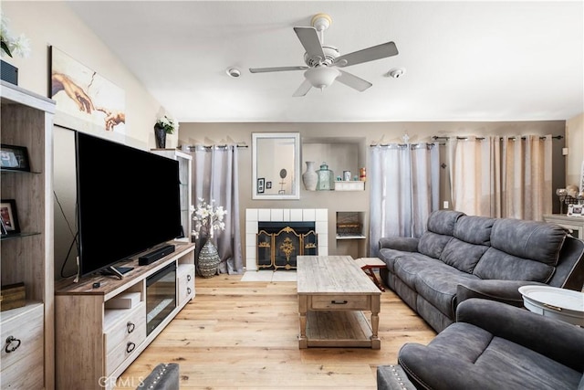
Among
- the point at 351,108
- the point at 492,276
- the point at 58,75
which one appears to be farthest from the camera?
the point at 351,108

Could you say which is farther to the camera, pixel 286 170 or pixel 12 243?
pixel 286 170

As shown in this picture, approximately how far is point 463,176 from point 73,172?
16.4ft

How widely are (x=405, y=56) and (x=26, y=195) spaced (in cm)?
331

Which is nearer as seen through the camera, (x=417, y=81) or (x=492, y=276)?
(x=492, y=276)

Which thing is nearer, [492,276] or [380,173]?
[492,276]

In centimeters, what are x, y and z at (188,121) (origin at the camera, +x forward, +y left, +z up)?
(409, 174, 124)

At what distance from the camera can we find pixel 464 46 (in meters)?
2.39

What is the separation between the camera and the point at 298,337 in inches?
82.3

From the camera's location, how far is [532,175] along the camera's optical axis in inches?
152

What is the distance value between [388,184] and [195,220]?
318 cm

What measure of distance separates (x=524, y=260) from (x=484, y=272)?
0.35 m

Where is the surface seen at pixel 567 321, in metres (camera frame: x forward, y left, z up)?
(1.32, -1.50, -0.68)

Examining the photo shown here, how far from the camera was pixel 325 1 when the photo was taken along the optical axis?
6.32ft

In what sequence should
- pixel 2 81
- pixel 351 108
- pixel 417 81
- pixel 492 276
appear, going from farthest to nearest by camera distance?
pixel 351 108 → pixel 417 81 → pixel 492 276 → pixel 2 81

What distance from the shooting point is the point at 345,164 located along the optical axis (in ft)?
14.8

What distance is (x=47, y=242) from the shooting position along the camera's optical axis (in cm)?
142

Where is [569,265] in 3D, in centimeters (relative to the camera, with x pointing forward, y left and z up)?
(184, -210, -53)

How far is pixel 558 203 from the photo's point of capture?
3908 mm

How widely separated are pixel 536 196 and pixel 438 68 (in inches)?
111

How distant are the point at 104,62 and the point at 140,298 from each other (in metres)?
2.27

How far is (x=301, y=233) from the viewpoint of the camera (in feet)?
13.2

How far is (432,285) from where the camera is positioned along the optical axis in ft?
7.38
